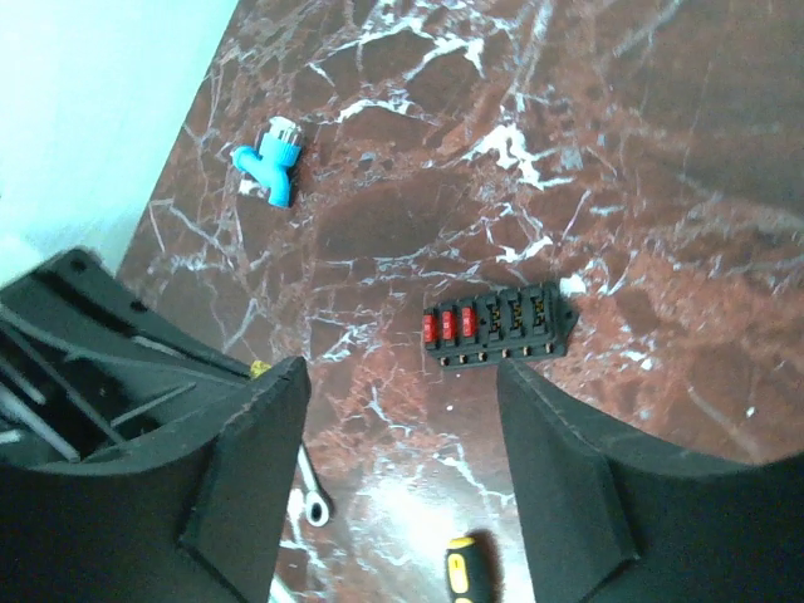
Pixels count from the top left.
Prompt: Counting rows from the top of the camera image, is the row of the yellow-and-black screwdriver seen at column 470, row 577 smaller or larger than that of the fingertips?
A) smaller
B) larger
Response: B

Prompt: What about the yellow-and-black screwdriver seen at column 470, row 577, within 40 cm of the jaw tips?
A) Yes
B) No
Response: A

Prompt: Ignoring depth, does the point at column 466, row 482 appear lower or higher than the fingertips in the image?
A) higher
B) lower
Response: B

